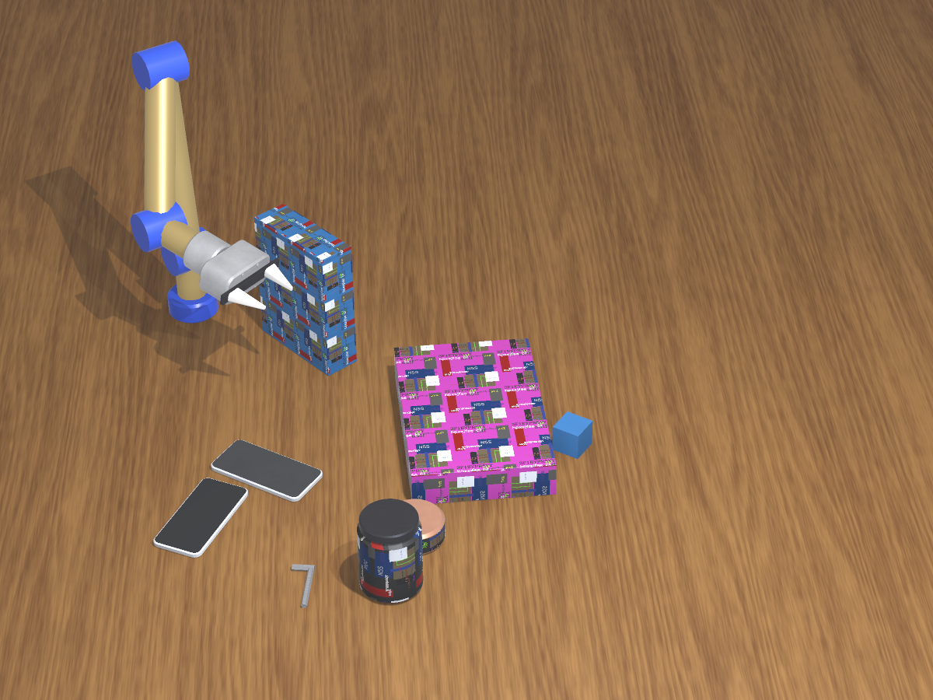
1. Depth reading at the spot at pixel (418, 366)? Tell me briefly.
Its depth is about 3.15 m.
2. How far does the block seen at (572, 435) lie from the point of view of this shot? Tell me briefly.
Close to 3.04 m.
3. Find the distance between the box seen at (314, 293) and the camera. Tell me briefly.
I'd estimate 3.15 m.
4. Which is closer: the spot at pixel (110, 215), the spot at pixel (508, 492)? Tell me briefly.
I'd say the spot at pixel (508, 492).
5. Is it the spot at pixel (270, 103) or the phone seen at (267, 470) that's closer to the camera? Tell me briefly.
Should be the phone seen at (267, 470).
6. I'd like to know the distance between the block seen at (572, 435) and the hex key seen at (308, 580). Tell me briefly.
I'd say 0.45 m.
